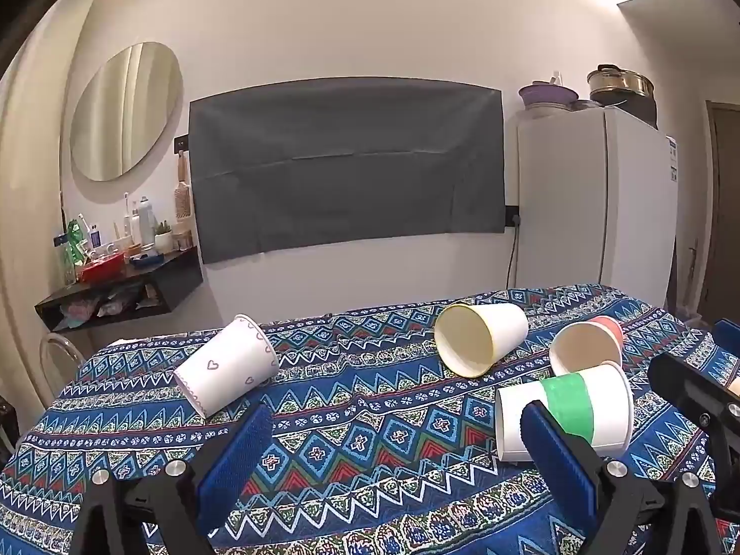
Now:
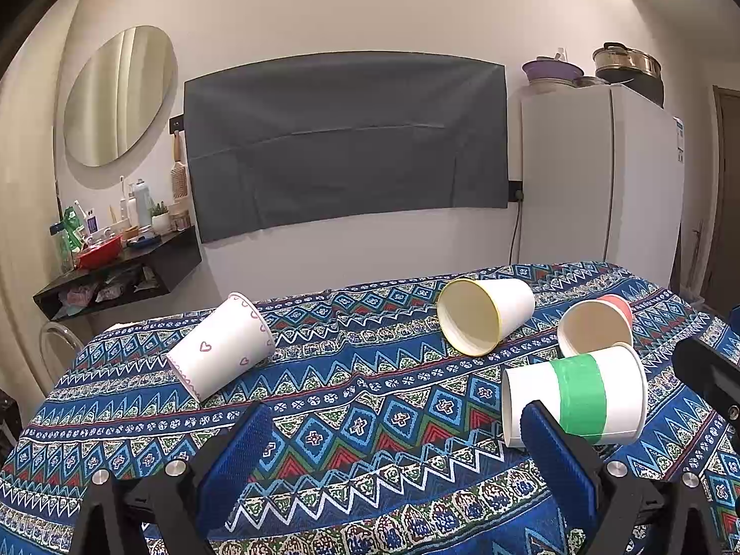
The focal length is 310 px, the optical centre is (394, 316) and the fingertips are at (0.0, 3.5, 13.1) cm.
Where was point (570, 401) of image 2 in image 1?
[558, 416]
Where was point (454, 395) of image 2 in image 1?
[450, 414]
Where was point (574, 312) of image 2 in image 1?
[565, 334]
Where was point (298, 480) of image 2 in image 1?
[301, 492]
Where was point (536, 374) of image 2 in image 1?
[527, 392]
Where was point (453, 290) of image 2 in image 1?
[449, 315]
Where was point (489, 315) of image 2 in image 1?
[483, 338]
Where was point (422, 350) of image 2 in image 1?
[420, 372]
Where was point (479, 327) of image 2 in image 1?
[474, 350]
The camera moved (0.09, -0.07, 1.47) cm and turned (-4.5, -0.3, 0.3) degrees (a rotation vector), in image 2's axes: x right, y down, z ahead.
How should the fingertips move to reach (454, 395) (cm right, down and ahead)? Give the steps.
In image 1: (450, 414)
Lens distortion: small
With the camera's turn undone = (450, 414) rotated by (4.5, 0.3, -0.3) degrees = (451, 388)
Parallax in y = 388 - 395 = -7 px, too small to triangulate
Depth: about 23.9 cm
Right of the camera: about 4.8 cm
Down from the camera: about 6.3 cm
Offset = (right, down, depth) - fingertips = (4.8, 6.3, 23.9) - (0.0, 3.5, 13.1) = (4.8, 2.8, 10.8) cm
Would closing now pinch that exact spot? no
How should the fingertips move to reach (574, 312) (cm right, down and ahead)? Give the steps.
In image 1: (565, 334)
Lens distortion: too large to triangulate
Depth: about 24.8 cm
Right of the camera: about 16.5 cm
Down from the camera: about -0.4 cm
Offset = (right, down, depth) - fingertips = (16.5, -0.4, 24.8) - (0.0, 3.5, 13.1) = (16.5, -3.9, 11.7) cm
Would closing now pinch that exact spot? no
